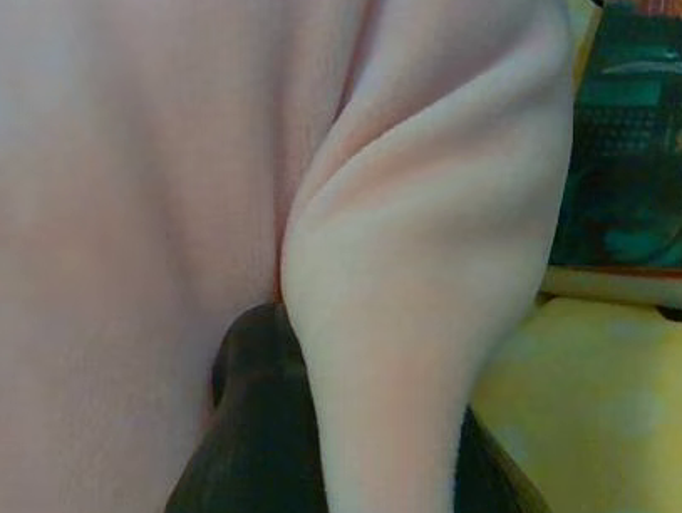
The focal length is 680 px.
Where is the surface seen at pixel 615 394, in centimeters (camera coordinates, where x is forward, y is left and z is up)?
(15.9, -6.3, -3.2)

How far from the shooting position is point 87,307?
3.46 inches

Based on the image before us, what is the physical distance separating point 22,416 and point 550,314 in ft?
0.466

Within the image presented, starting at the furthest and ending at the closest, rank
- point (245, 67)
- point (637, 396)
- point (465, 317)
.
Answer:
point (637, 396) → point (245, 67) → point (465, 317)

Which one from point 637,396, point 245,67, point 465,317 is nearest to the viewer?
point 465,317

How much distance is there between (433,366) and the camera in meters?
0.069

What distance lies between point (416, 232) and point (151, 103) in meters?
0.045

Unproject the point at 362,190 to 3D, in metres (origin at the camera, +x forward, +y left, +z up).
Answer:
(0.090, -0.003, 0.009)

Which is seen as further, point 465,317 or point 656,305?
point 656,305

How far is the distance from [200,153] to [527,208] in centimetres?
4.8

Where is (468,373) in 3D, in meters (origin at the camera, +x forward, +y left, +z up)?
(0.072, -0.013, -0.012)

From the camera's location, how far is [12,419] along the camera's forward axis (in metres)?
0.077

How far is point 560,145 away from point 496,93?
0.64 inches

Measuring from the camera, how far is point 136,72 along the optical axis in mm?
100

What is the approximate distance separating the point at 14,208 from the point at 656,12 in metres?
0.227

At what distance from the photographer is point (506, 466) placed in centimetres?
6.6

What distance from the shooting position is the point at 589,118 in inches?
8.51

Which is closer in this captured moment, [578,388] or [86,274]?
[86,274]

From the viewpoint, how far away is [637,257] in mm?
175

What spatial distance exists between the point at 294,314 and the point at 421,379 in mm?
20

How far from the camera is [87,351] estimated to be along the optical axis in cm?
8.4

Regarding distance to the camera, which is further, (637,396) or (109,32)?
(637,396)

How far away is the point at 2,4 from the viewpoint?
10.2 centimetres
